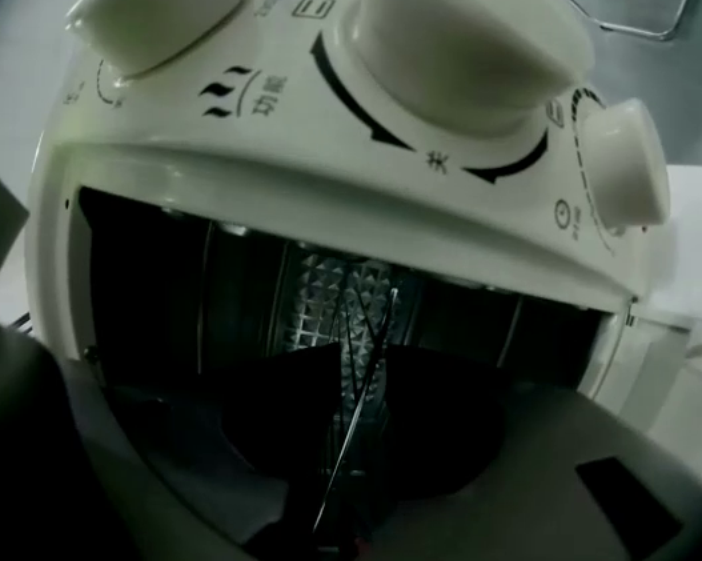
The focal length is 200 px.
Operator: camera to the point at [360, 313] distance pls
Use m. No need to be exact.
Robot: 0.30
Operator: Seen from the camera, which is farther off, the point at [301, 268] or the point at [553, 293]?
Robot: point at [301, 268]
Operator: Which one is closer up, the point at [259, 171] or the point at [356, 405]?
Robot: point at [259, 171]
Operator: What is the true 3D distance from the point at [301, 268] to the point at [356, 405]? Use m. No need to be exact.
Robot: 0.25
Operator: How far from the point at [335, 328] is the point at [360, 313]? Use m. No need to be exact.
Robot: 0.04
Operator: How far from the camera would you say the point at [333, 295] is? Use m. No need to be exact.
Robot: 0.29
Operator: Tell me the distance between the camera and the point at [335, 328]. Use m. No need to be exact.
Robot: 0.30
